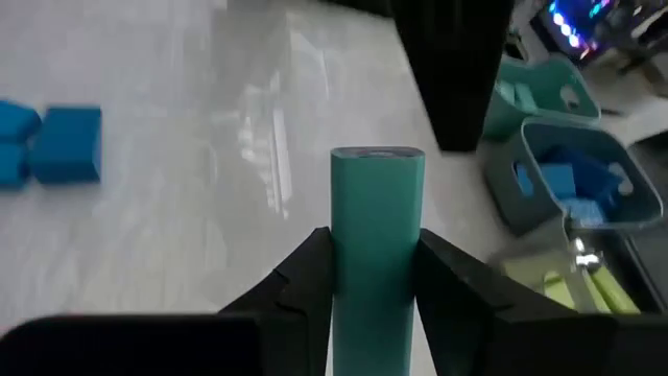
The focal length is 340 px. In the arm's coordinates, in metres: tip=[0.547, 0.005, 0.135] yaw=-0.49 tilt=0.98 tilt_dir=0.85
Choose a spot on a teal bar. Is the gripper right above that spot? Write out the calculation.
Teal bar: at (376, 209)
Going straight down, the gripper lands at: (366, 247)
Offset right in the picture ~ -0.008 m, ignoring height (the point only appears right of the landing spot because of the viewpoint)
Offset up in the picture ~ -0.001 m
Picture right, in the arm's axes = (cos(yaw), sin(yaw)) = (cos(-0.49), sin(-0.49)) = (0.882, -0.471)
Picture up, in the arm's axes = (-sin(yaw), cos(yaw)) = (0.471, 0.882)
Move = offset right * picture right + offset up * picture up = -0.008 * (0.882, -0.471) + (-0.001) * (0.471, 0.882) = (-0.008, 0.003) m
New position = tip + move = (0.547, 0.005) + (-0.008, 0.003) = (0.539, 0.008) m
Distance to move = sqrt((-0.008)**2 + 0.003**2) = 0.009 m
Lined up (within 0.02 m)? 0.009 < 0.02, so yes
